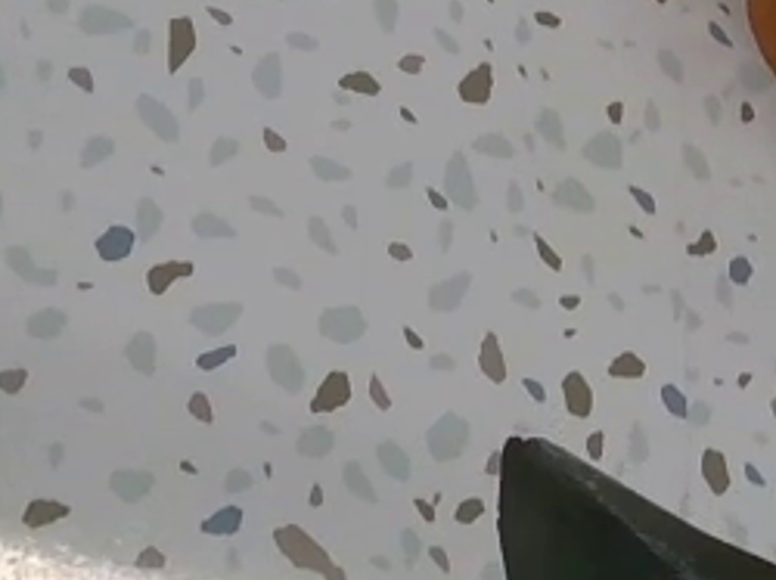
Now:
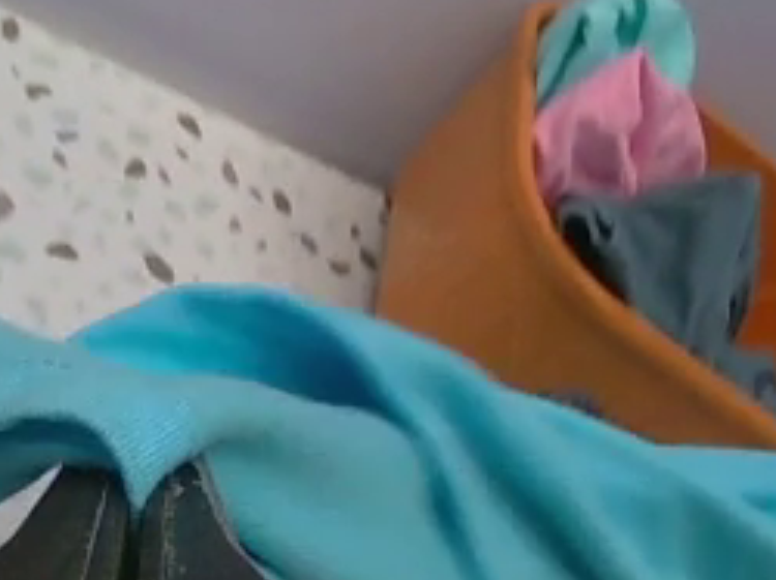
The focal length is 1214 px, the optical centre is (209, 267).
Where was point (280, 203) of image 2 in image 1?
out of view
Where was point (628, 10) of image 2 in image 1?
out of view
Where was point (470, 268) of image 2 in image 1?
out of view
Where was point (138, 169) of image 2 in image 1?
out of view
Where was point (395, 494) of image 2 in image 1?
out of view
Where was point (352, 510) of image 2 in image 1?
out of view
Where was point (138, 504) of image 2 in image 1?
on the gripper
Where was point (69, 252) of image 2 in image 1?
out of view
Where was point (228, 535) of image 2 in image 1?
on the gripper
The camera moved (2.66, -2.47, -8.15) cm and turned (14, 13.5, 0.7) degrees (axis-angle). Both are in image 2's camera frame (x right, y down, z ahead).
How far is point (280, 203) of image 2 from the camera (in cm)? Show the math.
Match in image 1: out of view, so can't triangulate
Depth by eye ≈ 78.0 cm
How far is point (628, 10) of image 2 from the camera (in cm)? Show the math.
Match in image 1: out of view, so can't triangulate
Depth by eye ≈ 68.3 cm
